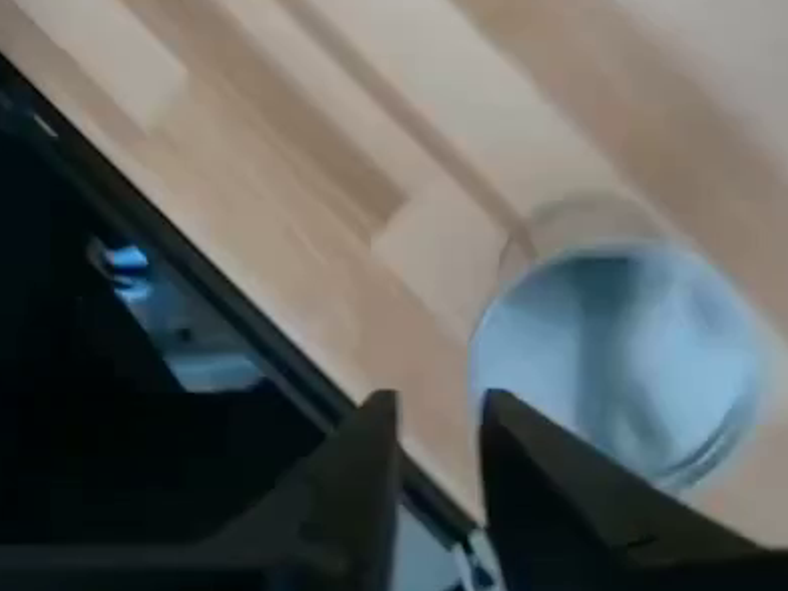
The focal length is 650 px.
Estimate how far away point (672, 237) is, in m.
0.23
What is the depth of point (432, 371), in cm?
26.6
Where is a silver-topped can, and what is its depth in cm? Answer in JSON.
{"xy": [624, 363], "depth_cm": 24.4}
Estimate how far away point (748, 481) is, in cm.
24.2
